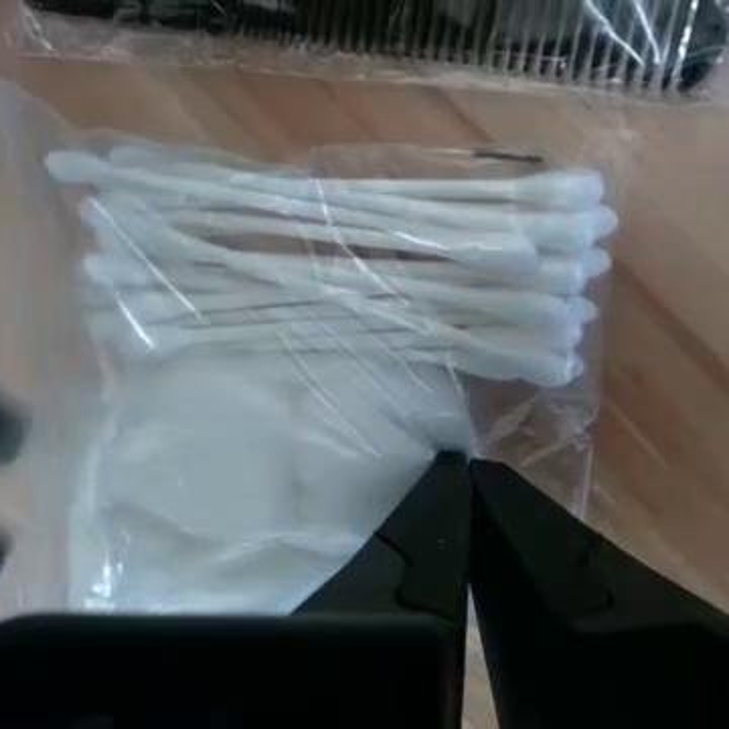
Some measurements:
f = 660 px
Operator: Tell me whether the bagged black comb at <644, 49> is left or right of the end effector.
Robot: right
